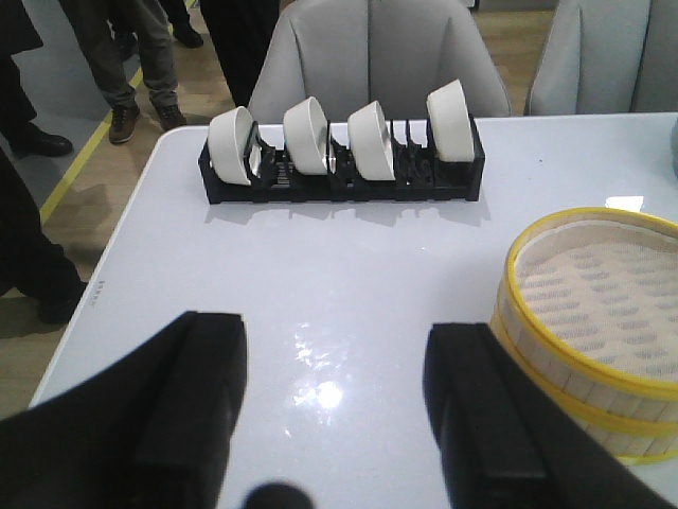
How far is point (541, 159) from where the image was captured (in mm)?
823

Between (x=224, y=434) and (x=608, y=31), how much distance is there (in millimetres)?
1108

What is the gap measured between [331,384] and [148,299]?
25.9 centimetres

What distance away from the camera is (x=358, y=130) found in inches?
28.05

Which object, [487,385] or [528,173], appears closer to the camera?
[487,385]

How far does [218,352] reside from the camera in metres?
0.099

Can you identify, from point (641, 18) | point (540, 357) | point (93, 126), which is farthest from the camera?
point (93, 126)

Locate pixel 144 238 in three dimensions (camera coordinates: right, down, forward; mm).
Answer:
(-273, 10, 729)

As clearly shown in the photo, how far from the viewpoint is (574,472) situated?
0.228 ft

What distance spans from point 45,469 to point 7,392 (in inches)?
65.68

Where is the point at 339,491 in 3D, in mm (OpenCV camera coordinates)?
(0, 233, 470)

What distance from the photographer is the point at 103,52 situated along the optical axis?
7.360 ft

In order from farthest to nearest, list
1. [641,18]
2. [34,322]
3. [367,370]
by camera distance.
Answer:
1. [34,322]
2. [641,18]
3. [367,370]

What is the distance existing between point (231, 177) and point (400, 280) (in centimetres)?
28.9

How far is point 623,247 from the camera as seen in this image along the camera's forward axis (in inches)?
21.37

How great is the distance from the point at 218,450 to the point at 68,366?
578mm

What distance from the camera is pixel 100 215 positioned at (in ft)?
6.691

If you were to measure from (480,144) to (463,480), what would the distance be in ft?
2.255

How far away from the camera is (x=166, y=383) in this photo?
0.089m

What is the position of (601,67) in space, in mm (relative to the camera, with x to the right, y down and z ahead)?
(498, -312, 998)

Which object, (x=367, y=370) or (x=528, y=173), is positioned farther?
(x=528, y=173)

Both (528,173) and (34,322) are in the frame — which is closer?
(528,173)

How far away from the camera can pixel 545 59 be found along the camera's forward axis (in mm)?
971
